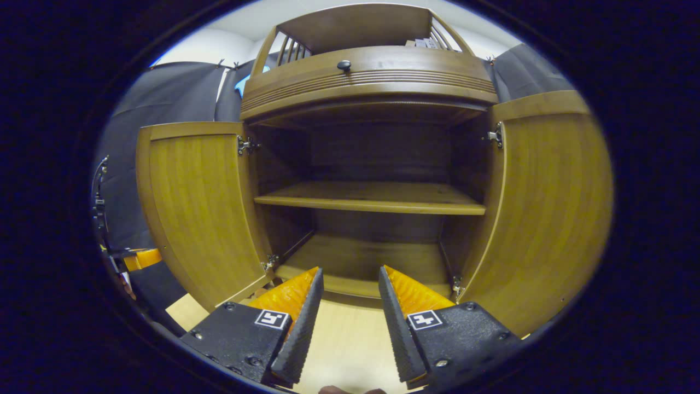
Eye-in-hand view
Is the spot at (273, 306) further back in the scene than the shoe cabinet at (372, 82)?
no
Quick one: the spot at (487, 286) nearer the lens than the spot at (432, 196)?
yes
the depth at the shelf at (372, 197) in m?
0.380m
